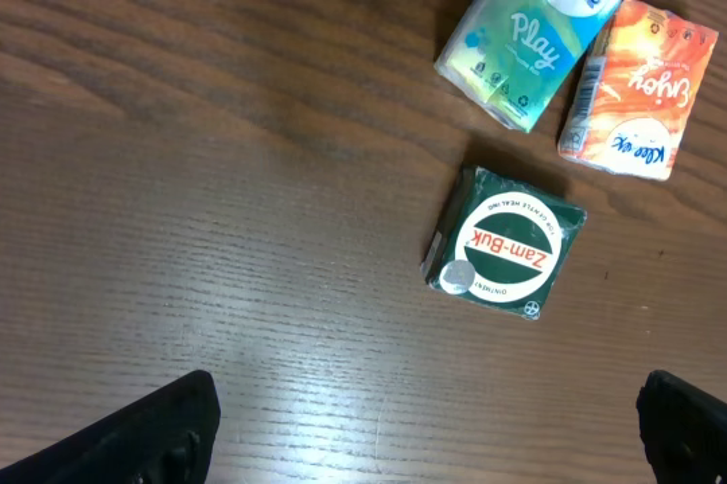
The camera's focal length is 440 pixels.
Would it be a mistake to describe the orange pack near 646,61 as being to the right of the teal Play tissue pack near 521,39 in this photo?
No
A curtain drawn sideways across the camera's view hides the teal Play tissue pack near 521,39 sooner than the orange pack near 646,61. Was it drawn from the right or left?
Left
After mirroring the image top-to-bottom, is the green pack near 509,226 on the right or left side?
Right
Once the picture is rotated 180 degrees, which would have the larger top-origin y pixel value, the teal Play tissue pack near 521,39 or the green pack near 509,226?
The teal Play tissue pack
